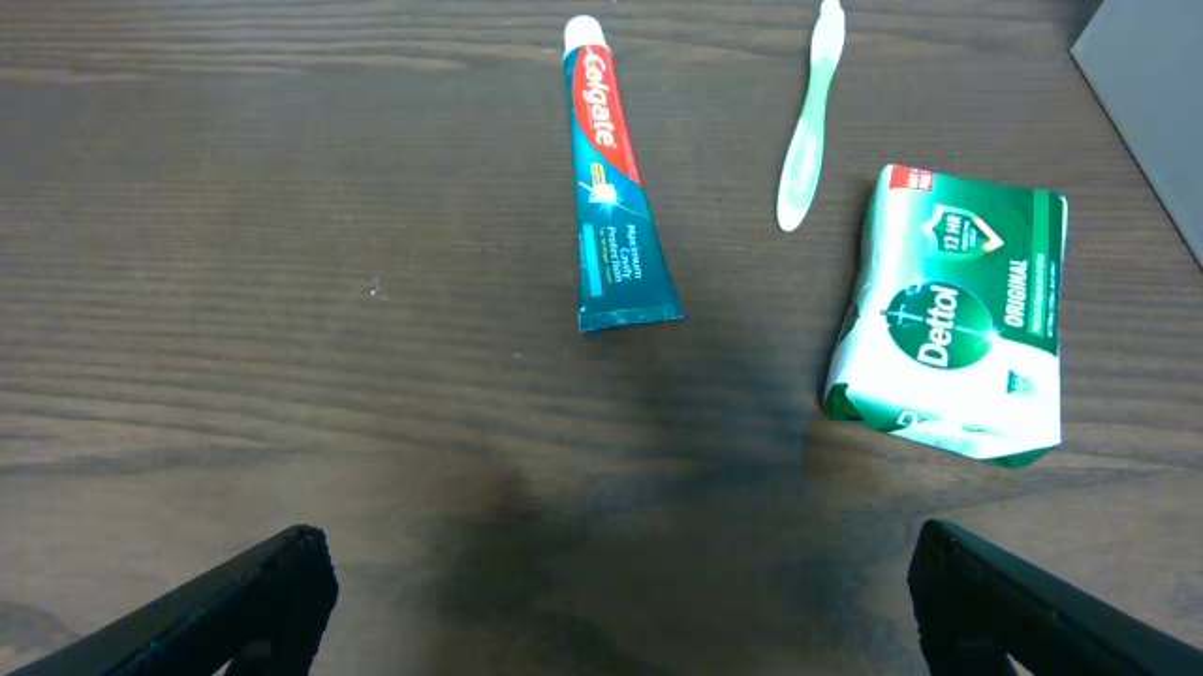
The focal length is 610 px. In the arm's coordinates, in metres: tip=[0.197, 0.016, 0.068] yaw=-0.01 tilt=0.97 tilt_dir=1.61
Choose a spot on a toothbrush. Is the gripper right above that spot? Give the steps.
Toothbrush: at (803, 158)
Going straight down, the gripper lands at: (621, 608)
Offset right in the image ≈ 0.068 m
Offset up in the image ≈ 0.154 m
Image right, in the arm's axes = (cos(yaw), sin(yaw)) = (cos(-0.01), sin(-0.01)) = (1.000, -0.010)
Image up, in the arm's axes = (-sin(yaw), cos(yaw)) = (0.010, 1.000)
Move = offset right × image right + offset up × image up = 0.068 × (1.000, -0.010) + 0.154 × (0.010, 1.000) = (0.070, 0.153) m
New position = tip + move = (0.197, 0.016) + (0.070, 0.153) = (0.267, 0.169) m
Distance to move = √(0.070² + 0.153²) = 0.168 m
Lined up (within 0.02 m)? 0.168 ≥ 0.02, so no
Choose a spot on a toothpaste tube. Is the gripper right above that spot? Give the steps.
Toothpaste tube: at (628, 293)
Going straight down, the gripper lands at: (621, 608)
Offset right in the image ≈ 0.002 m
Offset up in the image ≈ 0.095 m
Image right, in the arm's axes = (cos(yaw), sin(yaw)) = (cos(-0.01), sin(-0.01)) = (1.000, -0.010)
Image up, in the arm's axes = (-sin(yaw), cos(yaw)) = (0.010, 1.000)
Move = offset right × image right + offset up × image up = 0.002 × (1.000, -0.010) + 0.095 × (0.010, 1.000) = (0.003, 0.095) m
New position = tip + move = (0.197, 0.016) + (0.003, 0.095) = (0.200, 0.111) m
Distance to move = √(0.003² + 0.095²) = 0.095 m
Lined up (within 0.02 m)? 0.095 ≥ 0.02, so no
